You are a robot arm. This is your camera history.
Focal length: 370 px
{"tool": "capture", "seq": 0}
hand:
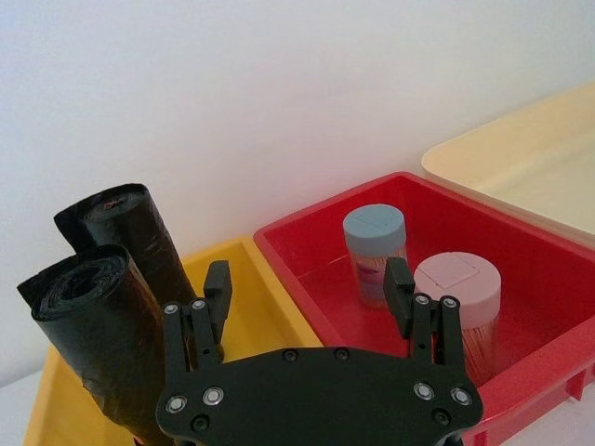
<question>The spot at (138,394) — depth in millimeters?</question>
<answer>171 mm</answer>
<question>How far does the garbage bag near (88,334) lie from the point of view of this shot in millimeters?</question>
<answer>151 mm</answer>
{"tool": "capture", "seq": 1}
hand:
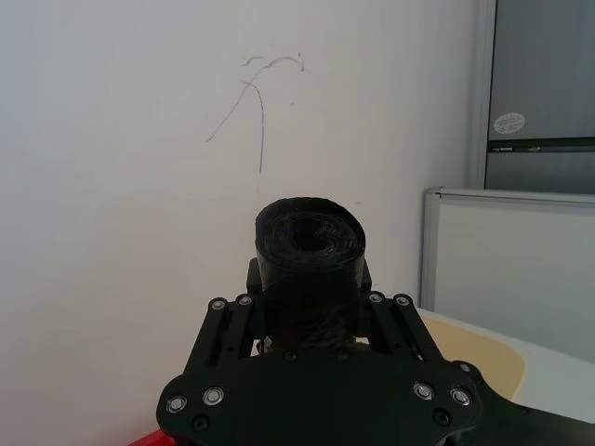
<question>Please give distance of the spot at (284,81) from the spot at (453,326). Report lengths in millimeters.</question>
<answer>417 mm</answer>
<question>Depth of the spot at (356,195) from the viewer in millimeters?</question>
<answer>574 mm</answer>
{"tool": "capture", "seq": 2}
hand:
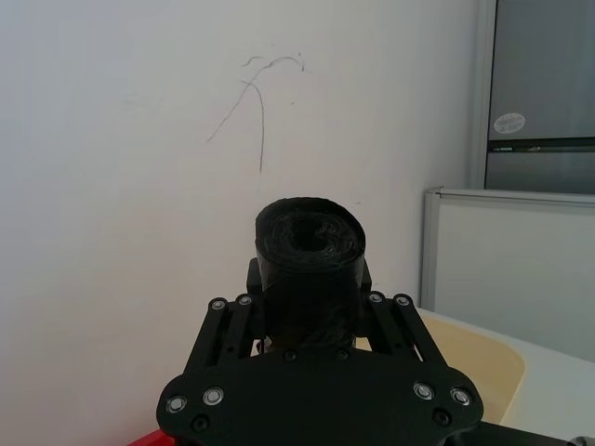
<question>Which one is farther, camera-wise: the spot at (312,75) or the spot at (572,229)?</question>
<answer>the spot at (572,229)</answer>
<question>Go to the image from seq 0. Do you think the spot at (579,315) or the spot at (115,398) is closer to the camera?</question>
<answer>the spot at (115,398)</answer>
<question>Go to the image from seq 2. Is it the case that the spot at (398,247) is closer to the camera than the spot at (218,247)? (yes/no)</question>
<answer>no</answer>
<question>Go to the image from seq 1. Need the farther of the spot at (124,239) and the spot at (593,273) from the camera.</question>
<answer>the spot at (593,273)</answer>
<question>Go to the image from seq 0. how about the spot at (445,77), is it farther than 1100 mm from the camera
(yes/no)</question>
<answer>no</answer>
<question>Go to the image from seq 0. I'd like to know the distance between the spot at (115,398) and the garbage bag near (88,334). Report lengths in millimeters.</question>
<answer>40 mm</answer>
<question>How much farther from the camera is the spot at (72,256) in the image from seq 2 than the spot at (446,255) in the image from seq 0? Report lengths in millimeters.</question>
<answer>87 mm</answer>
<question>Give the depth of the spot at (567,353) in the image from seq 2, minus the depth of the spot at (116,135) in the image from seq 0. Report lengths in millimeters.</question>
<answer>342 mm</answer>
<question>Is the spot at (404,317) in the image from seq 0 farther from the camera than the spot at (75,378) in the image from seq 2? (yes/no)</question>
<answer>no</answer>
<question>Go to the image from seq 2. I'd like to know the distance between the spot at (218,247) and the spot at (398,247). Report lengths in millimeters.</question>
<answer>413 mm</answer>
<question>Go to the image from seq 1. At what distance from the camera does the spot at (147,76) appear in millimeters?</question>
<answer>325 mm</answer>
